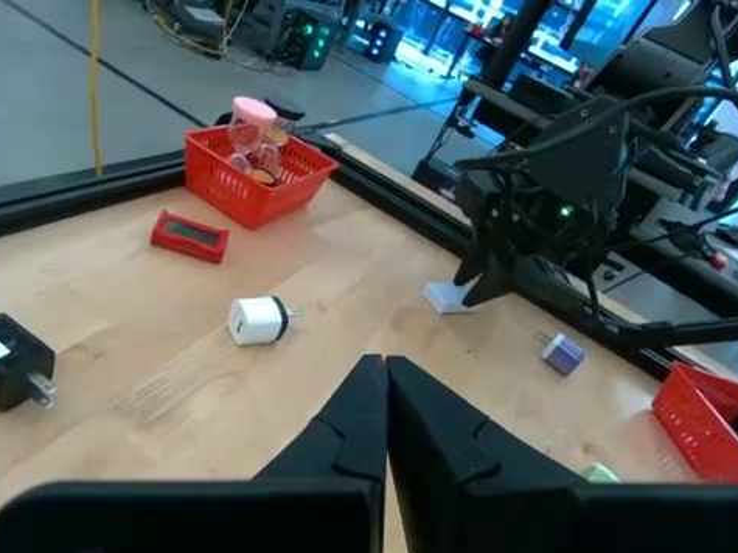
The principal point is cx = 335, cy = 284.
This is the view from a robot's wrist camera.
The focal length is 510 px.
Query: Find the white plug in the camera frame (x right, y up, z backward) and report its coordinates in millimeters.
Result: (-57, -25, -358)
